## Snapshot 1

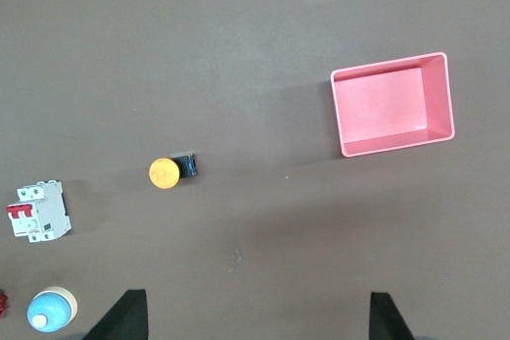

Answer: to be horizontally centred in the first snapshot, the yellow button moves right.
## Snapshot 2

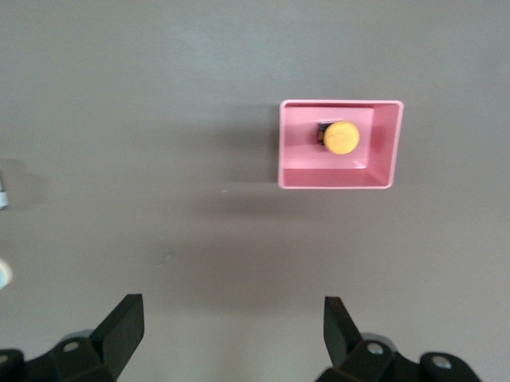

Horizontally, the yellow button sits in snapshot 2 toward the right.
